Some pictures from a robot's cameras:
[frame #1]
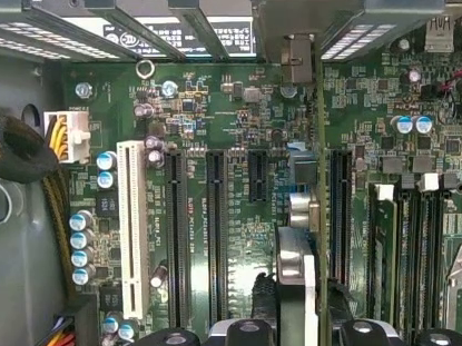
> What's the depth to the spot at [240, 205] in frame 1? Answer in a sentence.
That's 0.223 metres.
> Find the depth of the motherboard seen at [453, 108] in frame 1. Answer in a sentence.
The camera is 0.206 metres from the motherboard seen at [453, 108] in frame 1.
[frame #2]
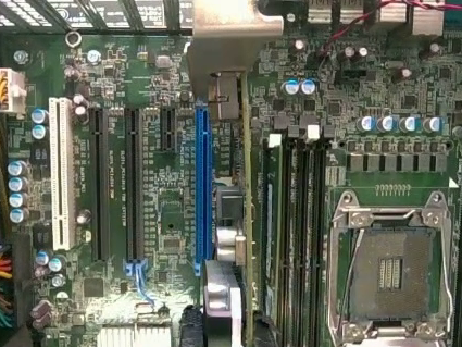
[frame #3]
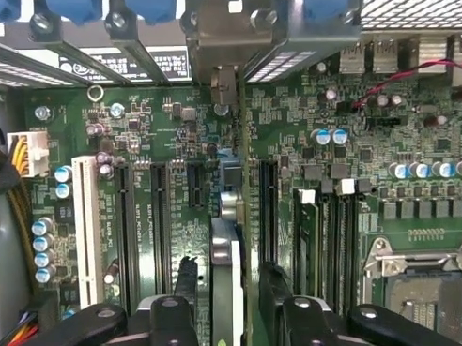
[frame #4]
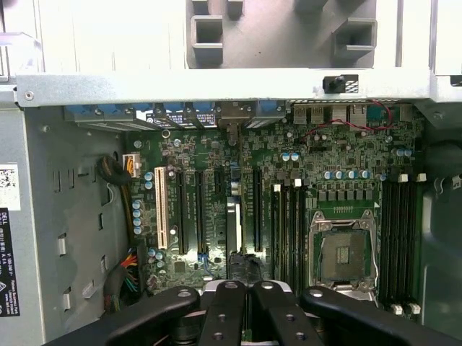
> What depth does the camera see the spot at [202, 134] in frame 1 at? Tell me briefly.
Around 0.220 metres.
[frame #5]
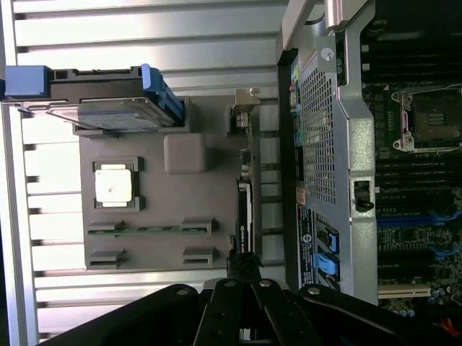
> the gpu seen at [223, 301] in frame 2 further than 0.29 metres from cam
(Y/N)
N
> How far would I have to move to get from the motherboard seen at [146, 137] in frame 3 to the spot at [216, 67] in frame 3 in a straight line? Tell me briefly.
Looks like 0.080 metres.
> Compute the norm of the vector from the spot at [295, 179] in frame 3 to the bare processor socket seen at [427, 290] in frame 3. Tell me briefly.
About 0.107 metres.
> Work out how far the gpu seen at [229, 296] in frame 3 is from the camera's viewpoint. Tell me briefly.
Somewhere near 0.143 metres.
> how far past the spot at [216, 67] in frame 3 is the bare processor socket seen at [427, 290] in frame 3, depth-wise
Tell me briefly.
About 0.090 metres further away.
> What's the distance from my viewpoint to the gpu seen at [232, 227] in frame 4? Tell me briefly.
Around 0.240 metres.
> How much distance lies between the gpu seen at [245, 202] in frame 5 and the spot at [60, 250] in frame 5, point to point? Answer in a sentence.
I'd say 0.251 metres.
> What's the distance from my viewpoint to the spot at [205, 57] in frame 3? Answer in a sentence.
I'd say 0.119 metres.
